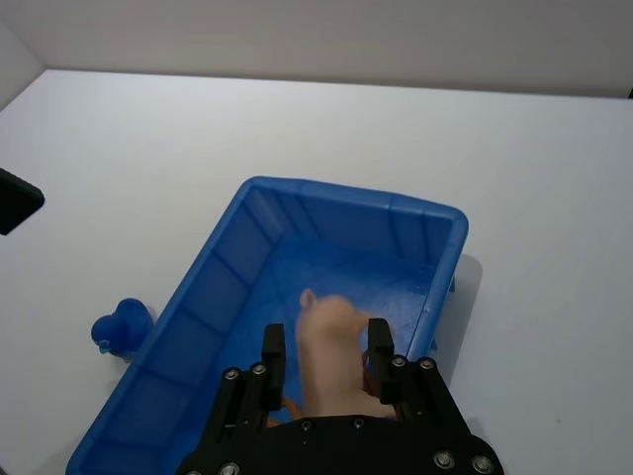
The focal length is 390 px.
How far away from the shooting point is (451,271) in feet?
0.76

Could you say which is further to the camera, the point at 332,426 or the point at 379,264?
the point at 379,264

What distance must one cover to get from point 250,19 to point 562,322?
1.512 ft

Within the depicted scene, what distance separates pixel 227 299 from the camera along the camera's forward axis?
1.052 feet

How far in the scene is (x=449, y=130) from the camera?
385 millimetres

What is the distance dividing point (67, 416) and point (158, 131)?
0.37 m

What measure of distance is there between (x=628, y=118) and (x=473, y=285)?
8.13 inches

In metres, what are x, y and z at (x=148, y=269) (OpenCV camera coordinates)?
(-0.173, 0.033, 0.407)

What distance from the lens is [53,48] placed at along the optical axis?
28.98 inches

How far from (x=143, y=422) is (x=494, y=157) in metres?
0.36

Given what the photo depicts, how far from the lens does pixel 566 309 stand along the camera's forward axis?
0.27 m

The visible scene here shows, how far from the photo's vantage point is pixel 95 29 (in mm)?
630

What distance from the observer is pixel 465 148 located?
367 mm

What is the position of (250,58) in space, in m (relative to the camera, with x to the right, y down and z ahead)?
(-0.087, -0.245, 0.530)

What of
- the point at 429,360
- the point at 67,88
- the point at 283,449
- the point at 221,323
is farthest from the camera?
the point at 67,88

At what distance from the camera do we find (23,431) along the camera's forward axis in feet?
1.14

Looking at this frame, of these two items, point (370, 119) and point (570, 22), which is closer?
point (570, 22)

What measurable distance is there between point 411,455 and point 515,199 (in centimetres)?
27.2

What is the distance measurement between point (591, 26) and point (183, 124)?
1.520 ft

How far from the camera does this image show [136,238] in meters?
0.44

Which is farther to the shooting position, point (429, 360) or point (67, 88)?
point (67, 88)

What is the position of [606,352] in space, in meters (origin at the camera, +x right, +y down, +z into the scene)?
(0.186, 0.073, 0.246)

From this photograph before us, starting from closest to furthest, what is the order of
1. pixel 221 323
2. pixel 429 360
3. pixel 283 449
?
pixel 283 449 → pixel 429 360 → pixel 221 323
